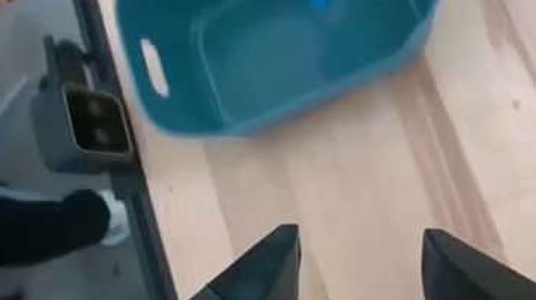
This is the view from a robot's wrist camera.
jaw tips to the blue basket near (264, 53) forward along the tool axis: 19.4 centimetres
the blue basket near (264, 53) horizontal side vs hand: left
